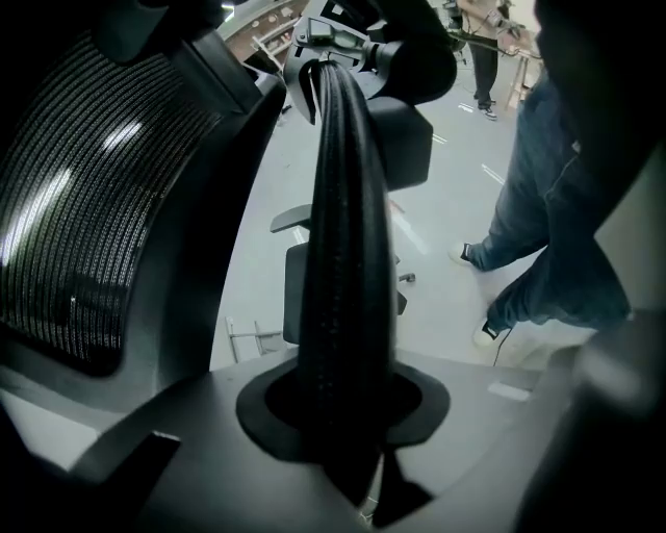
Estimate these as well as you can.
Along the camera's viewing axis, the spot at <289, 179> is 1988 millimetres out.
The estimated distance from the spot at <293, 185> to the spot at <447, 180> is 1727 millimetres.
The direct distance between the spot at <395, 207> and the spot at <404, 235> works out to 252 millimetres.
